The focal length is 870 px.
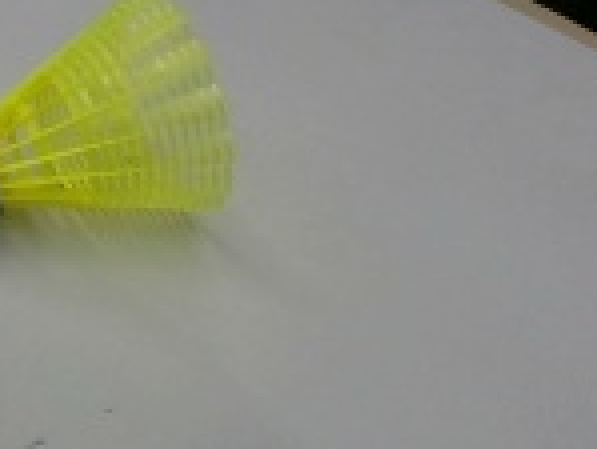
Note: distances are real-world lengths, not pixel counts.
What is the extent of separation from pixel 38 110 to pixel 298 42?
0.597 ft

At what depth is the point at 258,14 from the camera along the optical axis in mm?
381

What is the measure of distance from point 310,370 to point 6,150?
9.2 centimetres

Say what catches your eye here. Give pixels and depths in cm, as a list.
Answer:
- shuttlecock (86, 126): 20.4 cm

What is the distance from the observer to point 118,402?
191 mm

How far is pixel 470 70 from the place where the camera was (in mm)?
400

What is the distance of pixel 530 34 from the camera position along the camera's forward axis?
45.9 centimetres

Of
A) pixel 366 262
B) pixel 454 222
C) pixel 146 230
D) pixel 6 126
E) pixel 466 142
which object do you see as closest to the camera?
pixel 6 126

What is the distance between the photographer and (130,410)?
0.191m

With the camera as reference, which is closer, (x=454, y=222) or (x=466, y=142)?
(x=454, y=222)

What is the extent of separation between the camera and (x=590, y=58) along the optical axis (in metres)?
0.458

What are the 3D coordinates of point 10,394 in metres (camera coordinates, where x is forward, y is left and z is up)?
(0.183, 0.062, -0.037)

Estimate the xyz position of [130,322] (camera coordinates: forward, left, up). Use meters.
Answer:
(0.212, 0.042, -0.024)

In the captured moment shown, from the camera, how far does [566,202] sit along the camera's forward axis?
1.092 feet

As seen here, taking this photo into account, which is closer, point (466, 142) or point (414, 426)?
point (414, 426)

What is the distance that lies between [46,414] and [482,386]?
0.115 metres

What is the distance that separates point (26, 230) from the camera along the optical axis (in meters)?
0.224

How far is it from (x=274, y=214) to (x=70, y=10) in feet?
0.426
